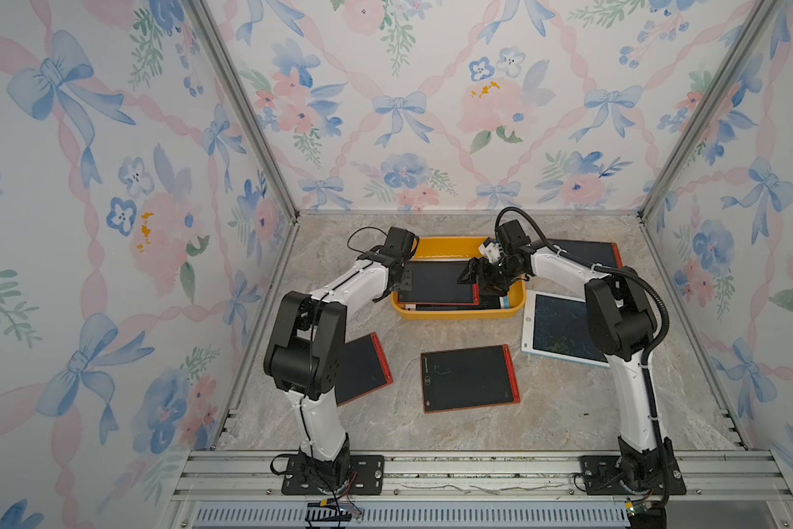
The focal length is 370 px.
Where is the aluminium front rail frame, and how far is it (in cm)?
(421, 491), 74.4 cm
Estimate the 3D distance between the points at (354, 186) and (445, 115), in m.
0.382
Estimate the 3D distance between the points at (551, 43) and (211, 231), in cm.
90.0
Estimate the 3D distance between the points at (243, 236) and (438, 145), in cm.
58.9
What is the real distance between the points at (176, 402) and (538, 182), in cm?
107.3
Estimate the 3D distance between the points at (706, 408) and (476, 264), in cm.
62.0
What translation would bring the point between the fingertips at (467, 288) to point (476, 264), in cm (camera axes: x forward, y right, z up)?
-6.1, 2.2, 6.7
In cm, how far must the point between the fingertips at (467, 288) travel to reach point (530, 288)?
18.8
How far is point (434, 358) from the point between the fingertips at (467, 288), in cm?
20.4
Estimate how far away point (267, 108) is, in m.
0.979
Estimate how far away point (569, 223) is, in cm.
120.7
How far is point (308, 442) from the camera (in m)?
0.601
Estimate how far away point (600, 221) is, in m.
1.214
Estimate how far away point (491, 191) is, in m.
1.211
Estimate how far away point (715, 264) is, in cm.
95.2
